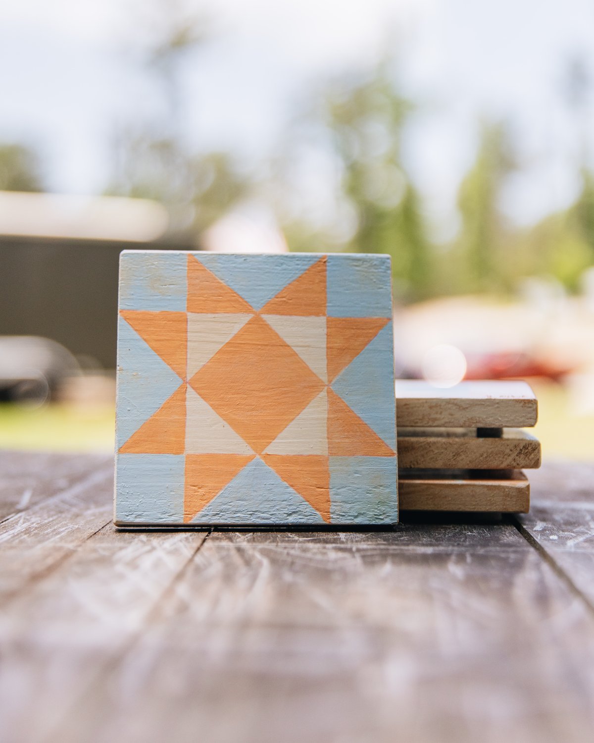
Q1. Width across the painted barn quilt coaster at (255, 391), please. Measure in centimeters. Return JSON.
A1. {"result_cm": 10.3}

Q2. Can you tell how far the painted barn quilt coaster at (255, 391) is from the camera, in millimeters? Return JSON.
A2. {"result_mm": 332}

